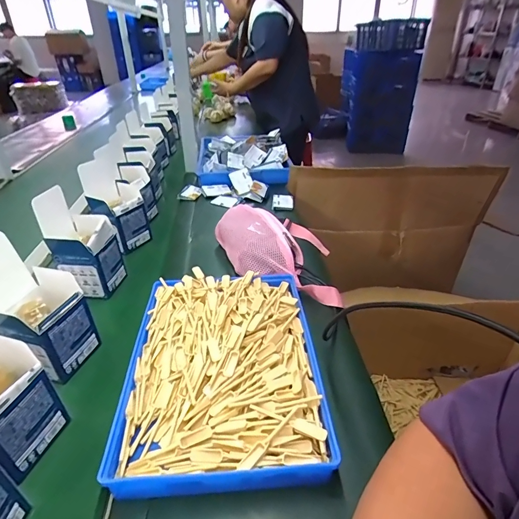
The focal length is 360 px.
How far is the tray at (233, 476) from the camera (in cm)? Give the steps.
Edge pixels: (102, 457), (341, 457)
Real size ≈ 31.8 cm
Size in the image = 341 - 102 = 239 px
Distance = focal length × real size / size in the image = 360 × 31.8 / 239 = 47.9 cm
